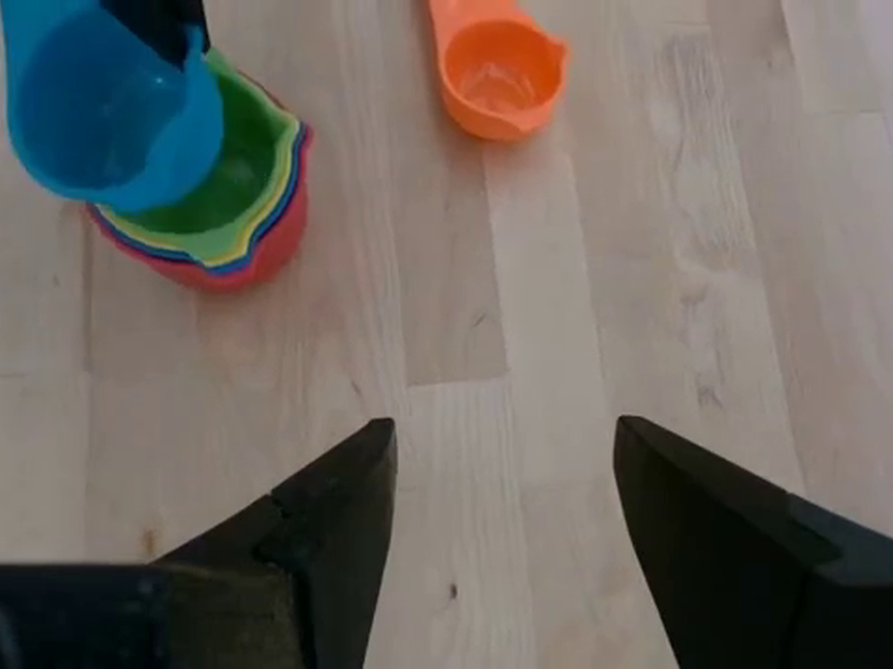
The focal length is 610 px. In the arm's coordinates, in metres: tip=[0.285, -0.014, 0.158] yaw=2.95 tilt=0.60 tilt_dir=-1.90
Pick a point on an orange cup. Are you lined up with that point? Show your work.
Orange cup: at (503, 62)
Spot straight below the gripper: (433, 466)
Gap right in the picture ≈ 0.033 m
Gap up in the picture ≈ 0.203 m
Picture right, in the arm's axes = (cos(yaw), sin(yaw)) = (cos(2.95), sin(2.95)) = (-0.982, 0.190)
Picture up, in the arm's axes = (-sin(yaw), cos(yaw)) = (-0.190, -0.982)
Move = gap right * picture right + gap up * picture up = 0.033 * (-0.982, 0.190) + 0.203 * (-0.190, -0.982) = (-0.071, -0.193) m
New position = tip + move = (0.285, -0.014) + (-0.071, -0.193) = (0.214, -0.207) m
Distance to move = sqrt((-0.071)^2 + (-0.193)^2) = 0.206 m
Lined up (within 0.02 m)? 0.206 >= 0.02, so no
